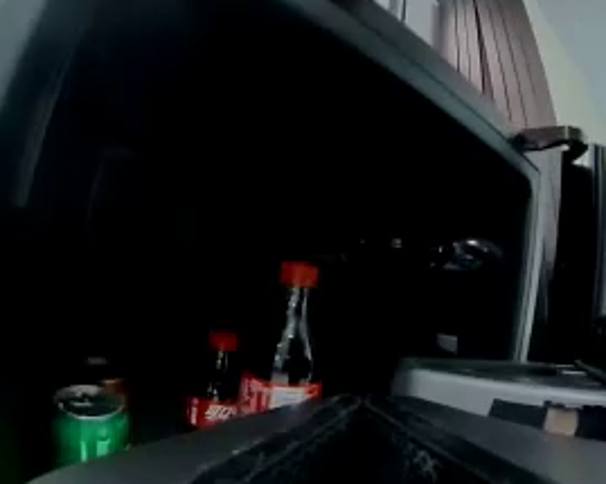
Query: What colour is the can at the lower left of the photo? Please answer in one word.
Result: Green
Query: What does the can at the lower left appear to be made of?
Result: Thin metal, probably aluminium.
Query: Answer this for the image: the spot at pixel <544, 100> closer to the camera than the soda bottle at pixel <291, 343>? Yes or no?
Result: no
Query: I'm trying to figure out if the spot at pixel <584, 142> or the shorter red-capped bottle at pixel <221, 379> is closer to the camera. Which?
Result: spot at pixel <584, 142>
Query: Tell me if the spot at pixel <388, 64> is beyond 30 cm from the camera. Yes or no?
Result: no
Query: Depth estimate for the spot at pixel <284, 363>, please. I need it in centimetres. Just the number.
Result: 23.8
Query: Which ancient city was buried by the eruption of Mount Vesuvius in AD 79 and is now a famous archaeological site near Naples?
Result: The city was Pompeii.
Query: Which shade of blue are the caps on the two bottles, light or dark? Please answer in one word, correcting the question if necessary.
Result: Red
